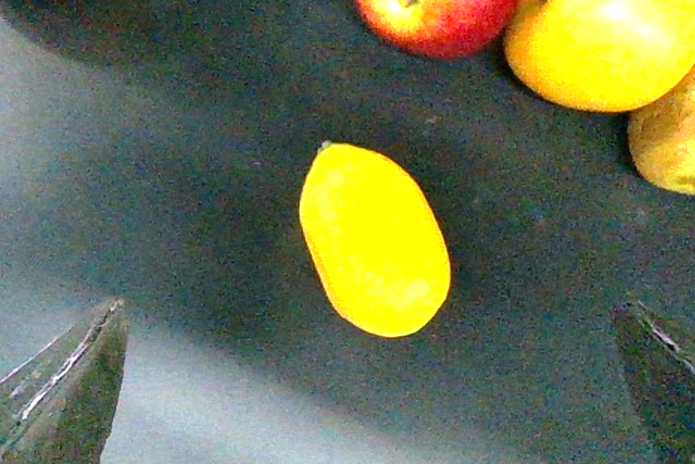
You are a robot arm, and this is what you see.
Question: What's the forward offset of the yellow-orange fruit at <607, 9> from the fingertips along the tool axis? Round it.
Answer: 16 cm

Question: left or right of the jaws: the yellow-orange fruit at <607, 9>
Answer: Right

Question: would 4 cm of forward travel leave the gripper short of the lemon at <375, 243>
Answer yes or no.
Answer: Yes

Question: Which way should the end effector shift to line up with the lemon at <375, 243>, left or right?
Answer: Right

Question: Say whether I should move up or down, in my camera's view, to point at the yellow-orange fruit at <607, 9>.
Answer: Up

